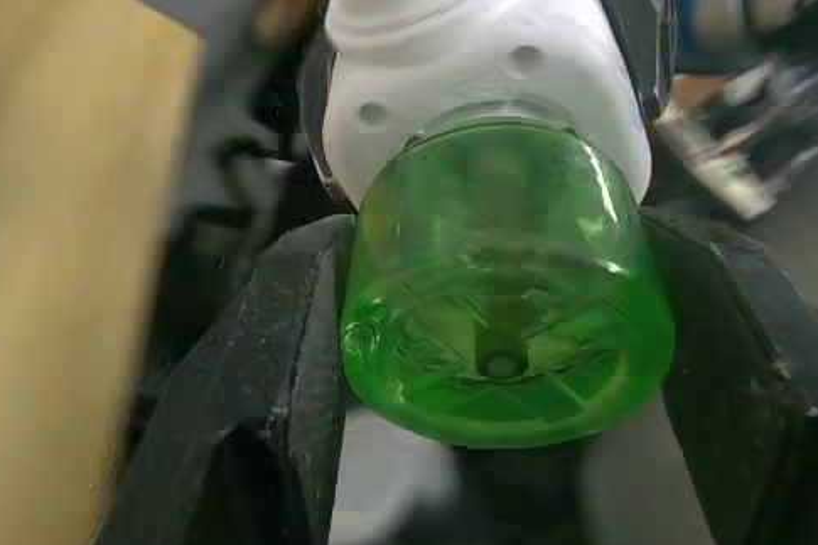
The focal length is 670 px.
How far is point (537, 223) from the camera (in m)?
0.077
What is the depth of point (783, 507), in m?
0.063
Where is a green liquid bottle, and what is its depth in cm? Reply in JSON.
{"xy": [510, 323], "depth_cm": 8.0}
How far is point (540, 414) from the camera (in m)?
0.089
